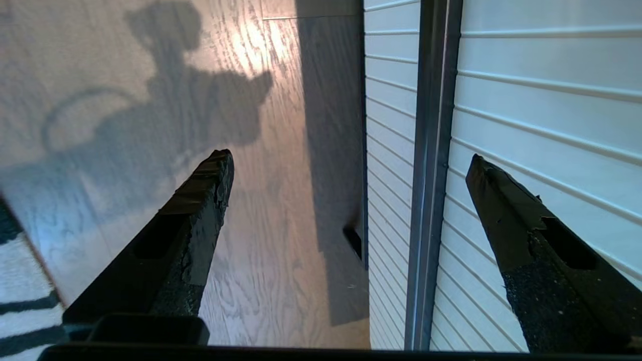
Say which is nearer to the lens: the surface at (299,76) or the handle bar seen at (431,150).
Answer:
handle bar seen at (431,150)
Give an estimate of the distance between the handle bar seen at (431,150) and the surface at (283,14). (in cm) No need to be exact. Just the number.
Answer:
30
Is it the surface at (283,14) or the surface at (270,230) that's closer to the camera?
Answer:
surface at (283,14)
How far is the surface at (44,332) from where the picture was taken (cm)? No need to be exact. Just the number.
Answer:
47
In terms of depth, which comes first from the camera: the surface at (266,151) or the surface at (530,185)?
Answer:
surface at (530,185)
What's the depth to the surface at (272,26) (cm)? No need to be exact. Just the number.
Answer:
41
